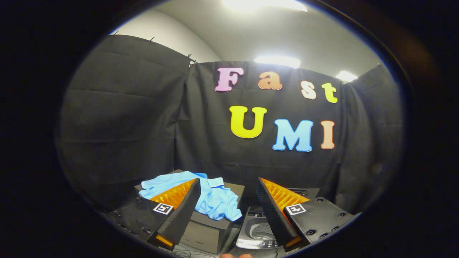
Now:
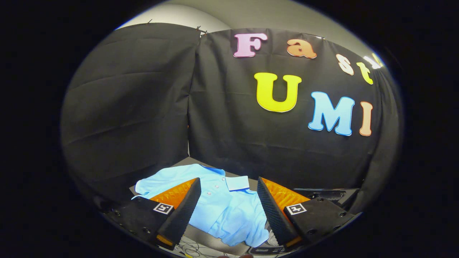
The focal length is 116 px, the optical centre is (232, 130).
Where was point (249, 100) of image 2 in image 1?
[224, 129]
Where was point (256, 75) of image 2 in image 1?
[231, 108]
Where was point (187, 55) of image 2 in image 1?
[177, 85]
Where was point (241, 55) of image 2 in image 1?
[220, 89]
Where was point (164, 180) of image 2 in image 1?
[163, 181]
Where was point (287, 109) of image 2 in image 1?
[254, 135]
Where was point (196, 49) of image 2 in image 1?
[185, 79]
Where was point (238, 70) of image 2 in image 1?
[217, 103]
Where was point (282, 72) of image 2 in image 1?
[252, 104]
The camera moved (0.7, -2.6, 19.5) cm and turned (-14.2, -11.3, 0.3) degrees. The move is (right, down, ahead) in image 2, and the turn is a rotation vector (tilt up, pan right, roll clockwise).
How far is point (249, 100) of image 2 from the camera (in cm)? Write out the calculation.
Match in image 1: (224, 129)
Lens distortion: too large to triangulate
Depth by eye ≈ 76.5 cm
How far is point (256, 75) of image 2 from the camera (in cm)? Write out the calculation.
Match in image 1: (231, 108)
Lens distortion: too large to triangulate
Depth by eye ≈ 70.8 cm
